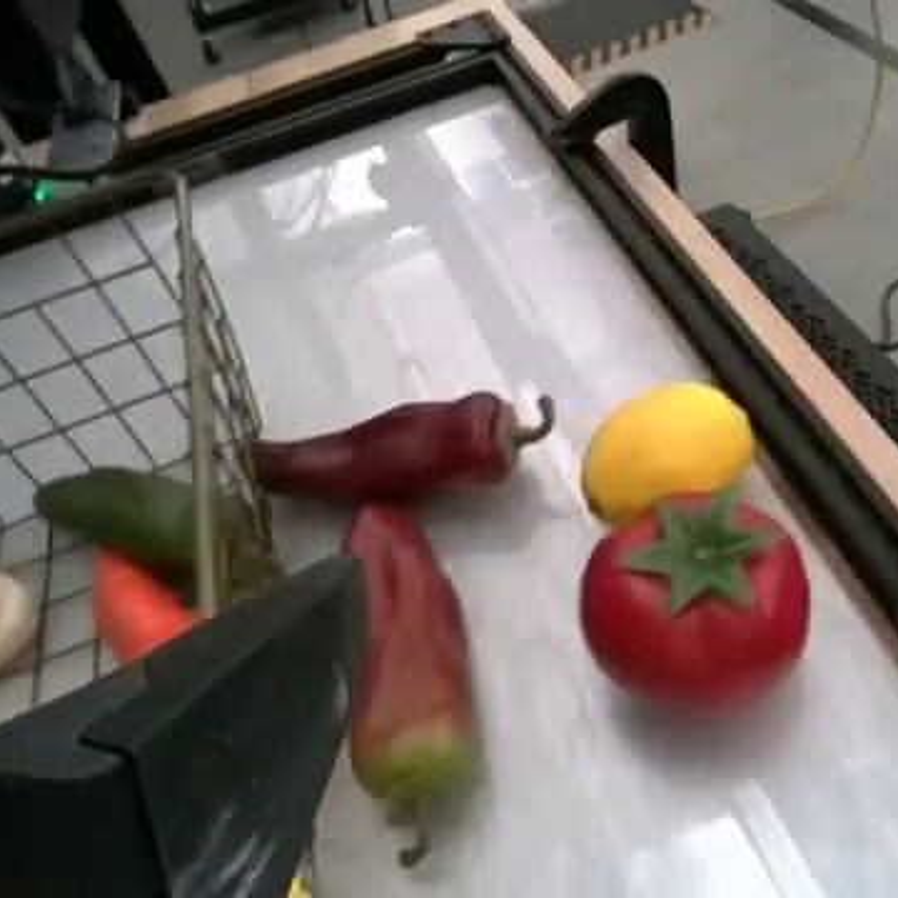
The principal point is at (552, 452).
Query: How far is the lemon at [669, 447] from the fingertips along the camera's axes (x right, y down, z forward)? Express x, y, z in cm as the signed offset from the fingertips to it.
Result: [2.7, -2.1, 17.4]
